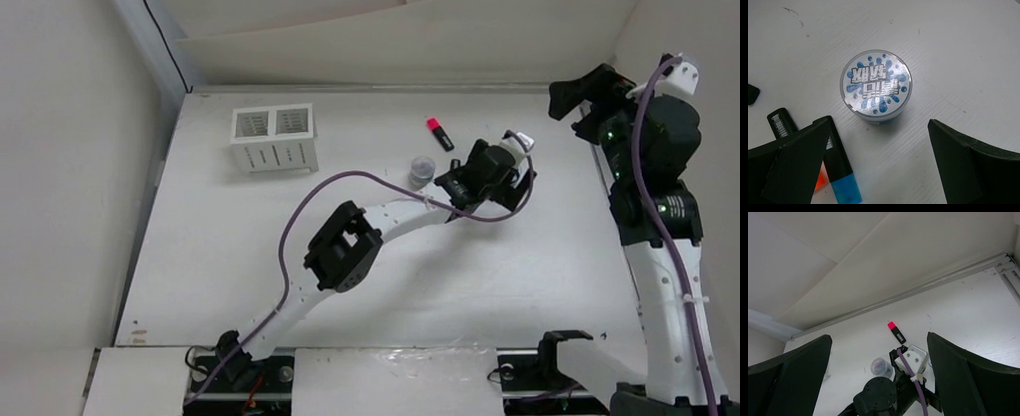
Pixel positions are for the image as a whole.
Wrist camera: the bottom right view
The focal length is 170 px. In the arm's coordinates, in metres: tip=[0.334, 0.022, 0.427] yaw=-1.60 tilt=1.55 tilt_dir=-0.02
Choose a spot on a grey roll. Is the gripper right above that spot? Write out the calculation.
Grey roll: at (882, 367)
Spot straight below the gripper: (957, 408)
Offset right in the image ≈ -0.193 m
Offset up in the image ≈ 0.126 m
Image right, in the arm's axes = (cos(yaw), sin(yaw)) = (cos(-1.60), sin(-1.60)) = (-0.029, -1.000)
Image up, in the arm's axes = (-sin(yaw), cos(yaw)) = (1.000, -0.029)
Move = offset right * image right + offset up * image up = -0.193 * (-0.029, -1.000) + 0.126 * (1.000, -0.029) = (0.132, 0.189) m
New position = tip + move = (0.334, 0.022) + (0.132, 0.189) = (0.466, 0.211) m
Distance to move = sqrt(0.132^2 + 0.189^2) = 0.231 m
Lined up (within 0.02 m)? 0.231 >= 0.02, so no
